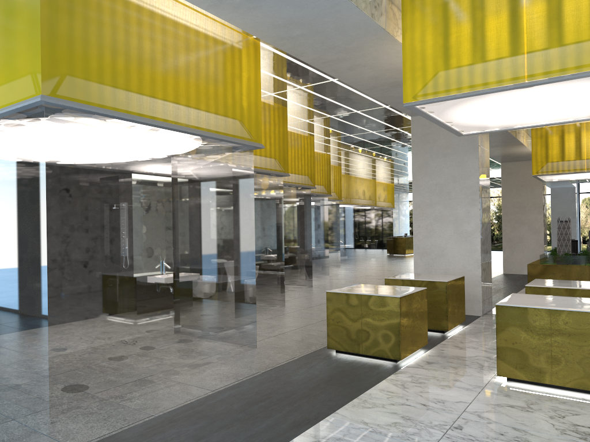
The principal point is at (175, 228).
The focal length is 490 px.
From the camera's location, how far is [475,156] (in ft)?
41.4

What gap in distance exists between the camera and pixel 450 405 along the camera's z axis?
20.6ft

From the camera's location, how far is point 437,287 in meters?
10.4

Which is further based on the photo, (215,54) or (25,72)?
(215,54)

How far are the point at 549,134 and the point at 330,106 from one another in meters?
9.66

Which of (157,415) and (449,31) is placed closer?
(157,415)

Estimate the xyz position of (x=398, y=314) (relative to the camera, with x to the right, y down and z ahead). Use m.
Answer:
(3.67, 1.42, 8.11)

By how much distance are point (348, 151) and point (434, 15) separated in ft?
54.2

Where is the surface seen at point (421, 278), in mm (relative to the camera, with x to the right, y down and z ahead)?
(5472, 1110, 10948)

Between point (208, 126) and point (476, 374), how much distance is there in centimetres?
574

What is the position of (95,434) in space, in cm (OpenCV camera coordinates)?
(-90, 232, 553)

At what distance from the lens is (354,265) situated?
30.1 m

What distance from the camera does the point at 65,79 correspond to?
20.2 feet

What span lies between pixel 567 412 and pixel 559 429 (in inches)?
26.9

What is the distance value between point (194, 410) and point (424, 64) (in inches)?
234

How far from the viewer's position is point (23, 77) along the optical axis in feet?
20.2

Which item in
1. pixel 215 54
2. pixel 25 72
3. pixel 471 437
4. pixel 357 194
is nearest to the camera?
pixel 471 437

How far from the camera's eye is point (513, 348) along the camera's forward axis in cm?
705

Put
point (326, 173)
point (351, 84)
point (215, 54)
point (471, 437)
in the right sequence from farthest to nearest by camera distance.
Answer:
point (326, 173)
point (351, 84)
point (215, 54)
point (471, 437)

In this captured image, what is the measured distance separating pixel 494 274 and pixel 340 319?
19.2 m

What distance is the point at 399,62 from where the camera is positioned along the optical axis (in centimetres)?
914

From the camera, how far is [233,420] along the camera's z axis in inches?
232

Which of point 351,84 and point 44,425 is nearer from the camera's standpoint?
point 44,425
